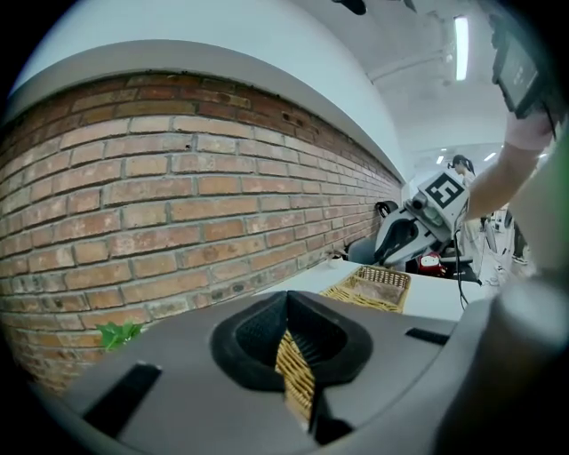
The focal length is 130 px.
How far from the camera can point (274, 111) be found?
16.25 inches

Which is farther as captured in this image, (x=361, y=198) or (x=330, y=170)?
(x=361, y=198)

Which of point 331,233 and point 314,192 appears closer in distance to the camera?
point 314,192

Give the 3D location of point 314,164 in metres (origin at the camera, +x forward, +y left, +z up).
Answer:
(0.546, -0.127, 0.269)

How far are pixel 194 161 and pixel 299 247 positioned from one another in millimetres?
435

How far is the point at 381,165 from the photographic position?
1.260 m

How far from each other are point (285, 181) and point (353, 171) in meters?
0.582

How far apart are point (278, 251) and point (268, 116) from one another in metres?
0.479

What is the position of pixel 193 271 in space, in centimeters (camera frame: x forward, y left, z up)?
(29.0, 23.0, -11.3)

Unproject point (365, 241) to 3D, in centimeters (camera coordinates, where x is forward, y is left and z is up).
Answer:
(76.7, -50.8, -9.3)

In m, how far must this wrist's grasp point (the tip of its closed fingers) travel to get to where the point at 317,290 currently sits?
0.326

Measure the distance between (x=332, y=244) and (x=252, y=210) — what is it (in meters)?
0.441

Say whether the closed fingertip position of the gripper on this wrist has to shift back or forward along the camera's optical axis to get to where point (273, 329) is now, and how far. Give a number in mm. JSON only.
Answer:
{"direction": "back", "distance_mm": 34}

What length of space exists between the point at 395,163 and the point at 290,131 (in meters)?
1.594

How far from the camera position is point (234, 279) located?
355 millimetres

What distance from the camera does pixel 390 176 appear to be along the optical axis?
1.596 m

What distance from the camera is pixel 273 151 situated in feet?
1.386

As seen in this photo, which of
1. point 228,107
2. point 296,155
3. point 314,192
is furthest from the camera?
point 314,192

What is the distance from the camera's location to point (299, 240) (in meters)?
0.502

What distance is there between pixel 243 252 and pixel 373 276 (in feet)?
1.181

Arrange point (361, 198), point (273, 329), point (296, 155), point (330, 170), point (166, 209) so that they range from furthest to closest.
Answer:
point (361, 198) > point (330, 170) > point (296, 155) > point (166, 209) > point (273, 329)

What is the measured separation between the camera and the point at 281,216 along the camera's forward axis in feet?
1.474

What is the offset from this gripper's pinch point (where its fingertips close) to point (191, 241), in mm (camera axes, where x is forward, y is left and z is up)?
(179, 236, 17)

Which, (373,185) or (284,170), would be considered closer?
(284,170)

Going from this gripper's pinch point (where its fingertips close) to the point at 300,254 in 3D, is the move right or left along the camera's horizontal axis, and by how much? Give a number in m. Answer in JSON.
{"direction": "right", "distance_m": 0.050}

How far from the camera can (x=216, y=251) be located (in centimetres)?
32.7

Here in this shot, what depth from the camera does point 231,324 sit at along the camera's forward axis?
51 mm
